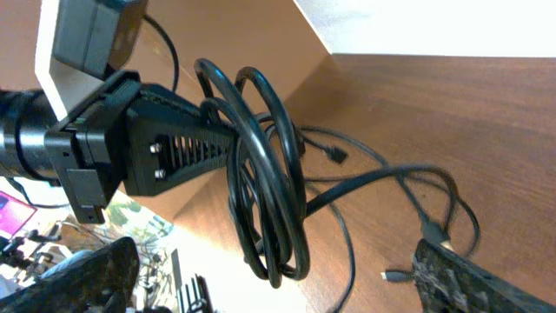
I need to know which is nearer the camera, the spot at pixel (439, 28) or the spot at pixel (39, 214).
The spot at pixel (439, 28).
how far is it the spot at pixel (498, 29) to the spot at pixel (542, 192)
30.4 cm.
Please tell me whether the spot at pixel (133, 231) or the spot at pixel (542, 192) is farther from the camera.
The spot at pixel (133, 231).
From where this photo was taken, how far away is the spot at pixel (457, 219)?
38.6 cm.
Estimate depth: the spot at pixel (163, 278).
242.1 cm.
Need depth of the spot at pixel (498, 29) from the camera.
48.5 cm.
